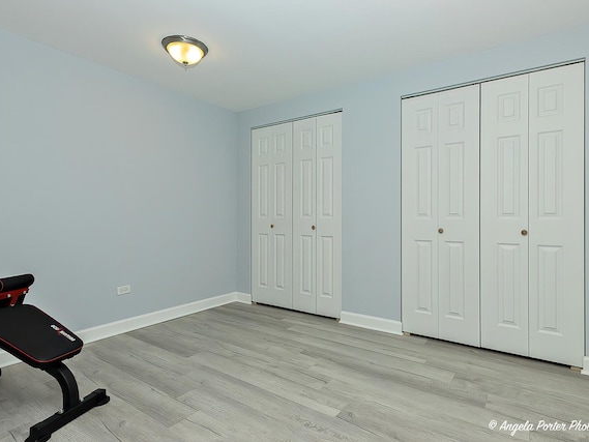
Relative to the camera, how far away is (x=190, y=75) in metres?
3.63

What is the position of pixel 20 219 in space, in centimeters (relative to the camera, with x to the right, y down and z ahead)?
(-224, -1, 291)

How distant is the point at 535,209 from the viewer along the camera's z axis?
9.02ft

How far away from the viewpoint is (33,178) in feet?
9.80

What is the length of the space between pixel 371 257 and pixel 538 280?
59.0 inches

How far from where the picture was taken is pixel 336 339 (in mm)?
3366

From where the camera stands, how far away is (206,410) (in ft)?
7.03

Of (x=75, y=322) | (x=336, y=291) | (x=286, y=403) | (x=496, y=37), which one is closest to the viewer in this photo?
(x=286, y=403)

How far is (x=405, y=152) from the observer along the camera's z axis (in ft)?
11.2

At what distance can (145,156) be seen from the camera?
3.81 metres

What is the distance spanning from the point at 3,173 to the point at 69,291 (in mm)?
1123

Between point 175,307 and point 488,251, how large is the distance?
340 centimetres

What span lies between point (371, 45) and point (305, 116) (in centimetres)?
137

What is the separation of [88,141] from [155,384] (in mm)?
2312

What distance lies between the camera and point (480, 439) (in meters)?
1.80

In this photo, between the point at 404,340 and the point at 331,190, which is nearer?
the point at 404,340

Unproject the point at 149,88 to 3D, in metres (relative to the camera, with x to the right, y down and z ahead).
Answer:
(-1.58, -1.45, 3.83)

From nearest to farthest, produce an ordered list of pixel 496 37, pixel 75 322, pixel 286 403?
pixel 286 403 < pixel 496 37 < pixel 75 322

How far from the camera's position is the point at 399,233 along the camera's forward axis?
3455 millimetres

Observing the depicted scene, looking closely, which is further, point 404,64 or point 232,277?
point 232,277

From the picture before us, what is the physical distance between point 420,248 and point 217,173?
2765 millimetres

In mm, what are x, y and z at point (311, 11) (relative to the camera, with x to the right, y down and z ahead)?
(121, -1500, 2462)

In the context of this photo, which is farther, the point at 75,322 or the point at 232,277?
the point at 232,277
